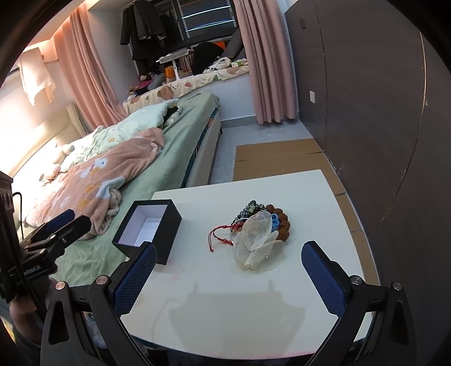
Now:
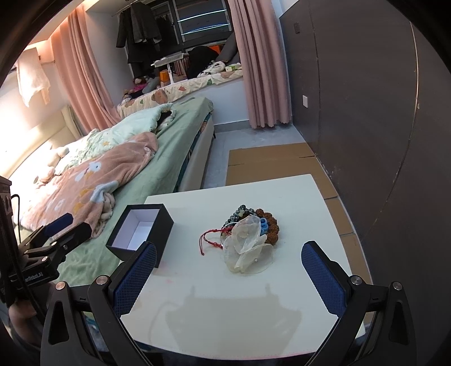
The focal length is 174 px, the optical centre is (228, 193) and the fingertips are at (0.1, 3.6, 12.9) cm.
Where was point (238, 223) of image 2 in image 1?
[249, 218]
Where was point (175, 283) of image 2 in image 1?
[180, 280]
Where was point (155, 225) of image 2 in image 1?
[163, 220]
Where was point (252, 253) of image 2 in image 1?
[263, 250]
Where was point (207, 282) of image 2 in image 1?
[215, 279]
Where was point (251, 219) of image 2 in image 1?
[262, 214]
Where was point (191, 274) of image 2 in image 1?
[199, 270]
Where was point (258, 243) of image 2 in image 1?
[269, 239]
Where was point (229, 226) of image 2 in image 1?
[239, 222]
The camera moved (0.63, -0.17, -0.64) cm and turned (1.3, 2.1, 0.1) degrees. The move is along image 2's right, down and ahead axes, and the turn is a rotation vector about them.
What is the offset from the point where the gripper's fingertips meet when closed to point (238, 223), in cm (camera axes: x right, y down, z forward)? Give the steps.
In image 1: (249, 218)
Lens distortion: small
Corrected for the turn = (249, 218) rotated by (-1.3, -2.1, -0.1) degrees = (243, 222)
Shift in x = 243 − 238 = 5 px, too small to triangulate
Depth by eye ≈ 25.6 cm
Right of the camera ≈ 1.6 cm
Down from the camera ≈ 4.3 cm
Offset = (right, down, depth) − fingertips = (1.6, 4.3, 25.6) − (0.1, 3.6, 12.9) = (1.5, 0.7, 12.7) cm
Is that point where the fingertips would close? no
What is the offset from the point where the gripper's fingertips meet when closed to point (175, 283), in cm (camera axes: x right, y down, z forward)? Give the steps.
In image 1: (180, 280)
Lens distortion: too large to triangulate
Depth by eye ≈ 26.1 cm
Right of the camera ≈ -9.1 cm
Down from the camera ≈ 15.4 cm
Offset = (right, down, depth) − fingertips = (-9.1, 15.4, 26.1) − (0.1, 3.6, 12.9) = (-9.2, 11.8, 13.2) cm
Is that point where the fingertips would close? no
